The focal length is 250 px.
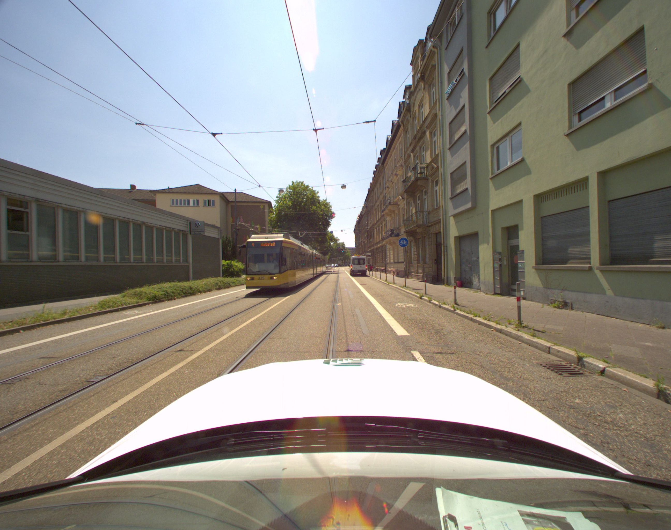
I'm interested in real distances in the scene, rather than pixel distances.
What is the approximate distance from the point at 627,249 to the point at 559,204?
2.24 m

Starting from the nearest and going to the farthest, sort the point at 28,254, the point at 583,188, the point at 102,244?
the point at 583,188 → the point at 28,254 → the point at 102,244

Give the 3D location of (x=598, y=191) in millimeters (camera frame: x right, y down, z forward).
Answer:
(6494, -1788, 6306)

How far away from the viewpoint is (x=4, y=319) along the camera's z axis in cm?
762

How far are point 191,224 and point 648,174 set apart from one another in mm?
26319

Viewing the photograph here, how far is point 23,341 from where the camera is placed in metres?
5.69

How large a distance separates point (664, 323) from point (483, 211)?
23.3 ft

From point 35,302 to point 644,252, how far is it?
2107 centimetres

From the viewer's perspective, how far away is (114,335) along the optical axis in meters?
5.83

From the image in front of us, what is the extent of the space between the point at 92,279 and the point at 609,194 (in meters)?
21.7

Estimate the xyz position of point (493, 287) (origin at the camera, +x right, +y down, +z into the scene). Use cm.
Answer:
(648, 100, 1065)

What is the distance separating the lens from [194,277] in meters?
23.4

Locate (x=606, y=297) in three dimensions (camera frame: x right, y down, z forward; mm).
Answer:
(6480, 815, 6102)

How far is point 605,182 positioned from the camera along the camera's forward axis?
6.21 metres

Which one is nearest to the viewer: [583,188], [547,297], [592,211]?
[592,211]

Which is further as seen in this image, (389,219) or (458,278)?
(389,219)

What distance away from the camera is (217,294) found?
559 inches

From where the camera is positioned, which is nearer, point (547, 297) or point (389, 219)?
point (547, 297)

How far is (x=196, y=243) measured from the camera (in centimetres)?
2396

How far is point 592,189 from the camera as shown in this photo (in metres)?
6.36

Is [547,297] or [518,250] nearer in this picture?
[547,297]

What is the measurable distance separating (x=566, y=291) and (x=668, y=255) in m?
2.30

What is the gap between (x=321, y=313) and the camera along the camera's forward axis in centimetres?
805
